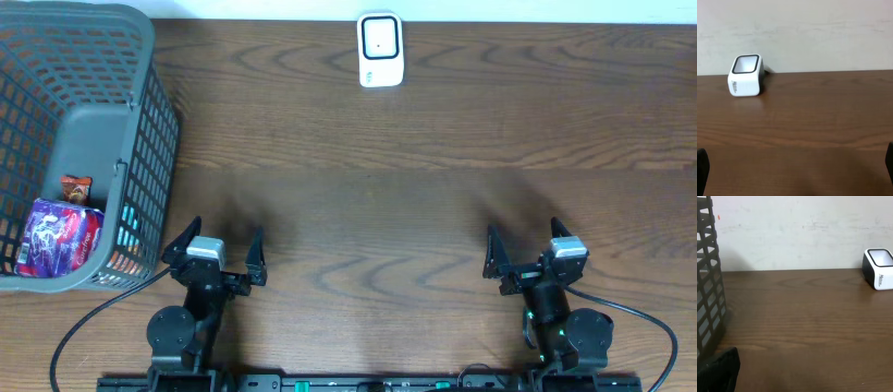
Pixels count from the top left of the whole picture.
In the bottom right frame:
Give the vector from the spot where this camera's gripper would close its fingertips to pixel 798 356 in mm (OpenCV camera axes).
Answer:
(-7, 72, 210)

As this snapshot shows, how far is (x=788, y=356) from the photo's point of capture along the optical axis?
306 millimetres

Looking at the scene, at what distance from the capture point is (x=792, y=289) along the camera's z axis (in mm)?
499

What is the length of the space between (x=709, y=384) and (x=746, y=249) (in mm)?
542

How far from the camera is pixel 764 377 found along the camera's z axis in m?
0.28

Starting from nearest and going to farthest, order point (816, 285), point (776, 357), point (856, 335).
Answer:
point (776, 357), point (856, 335), point (816, 285)

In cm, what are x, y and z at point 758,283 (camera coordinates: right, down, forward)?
(-10.2, -2.9, 53.6)

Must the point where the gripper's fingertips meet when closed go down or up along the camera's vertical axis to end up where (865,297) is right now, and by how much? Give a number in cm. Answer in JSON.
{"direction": "up", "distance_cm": 2.6}

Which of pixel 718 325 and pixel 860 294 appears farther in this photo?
pixel 860 294

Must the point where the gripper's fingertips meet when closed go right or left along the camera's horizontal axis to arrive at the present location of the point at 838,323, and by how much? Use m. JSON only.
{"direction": "right", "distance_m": 0.079}

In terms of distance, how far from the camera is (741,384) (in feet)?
0.89

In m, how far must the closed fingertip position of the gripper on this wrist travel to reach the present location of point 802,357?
0.22

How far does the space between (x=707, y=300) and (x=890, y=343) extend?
313 millimetres

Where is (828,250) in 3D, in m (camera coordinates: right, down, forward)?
(0.113, -0.145, 0.582)

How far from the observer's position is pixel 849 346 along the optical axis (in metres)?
0.31

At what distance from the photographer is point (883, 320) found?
364 millimetres

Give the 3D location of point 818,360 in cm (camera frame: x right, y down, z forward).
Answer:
(3.9, 11.1, 29.2)

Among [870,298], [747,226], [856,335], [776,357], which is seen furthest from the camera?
[747,226]

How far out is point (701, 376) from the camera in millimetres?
77

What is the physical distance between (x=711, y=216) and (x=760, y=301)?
0.748 feet

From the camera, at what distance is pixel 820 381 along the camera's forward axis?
0.855ft

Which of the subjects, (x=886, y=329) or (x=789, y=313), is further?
(x=789, y=313)

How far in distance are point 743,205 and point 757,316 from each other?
32.5cm

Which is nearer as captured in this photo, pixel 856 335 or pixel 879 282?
pixel 856 335

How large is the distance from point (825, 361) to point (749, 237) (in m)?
0.44

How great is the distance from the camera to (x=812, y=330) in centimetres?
35.4

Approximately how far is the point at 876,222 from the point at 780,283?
363 millimetres
